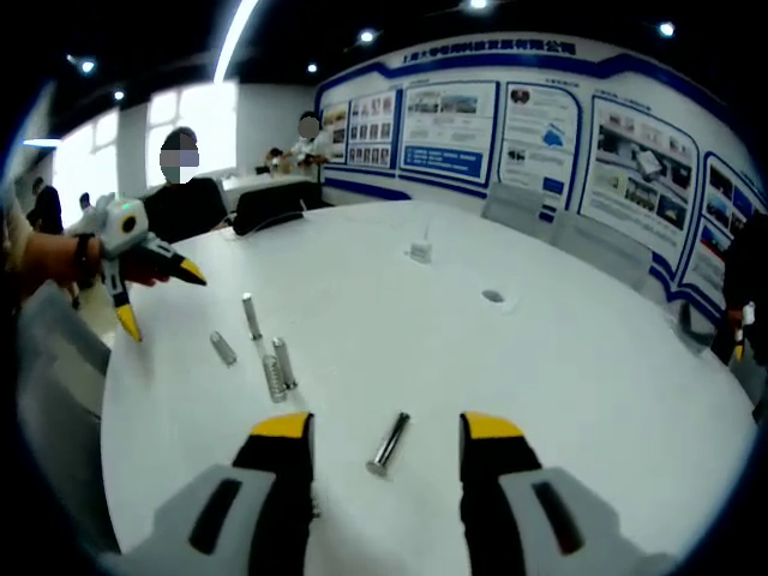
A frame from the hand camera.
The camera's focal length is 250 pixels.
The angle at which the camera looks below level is 30°.
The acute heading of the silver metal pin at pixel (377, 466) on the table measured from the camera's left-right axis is 68°.
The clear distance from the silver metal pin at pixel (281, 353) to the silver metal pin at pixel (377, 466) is 0.098 m.
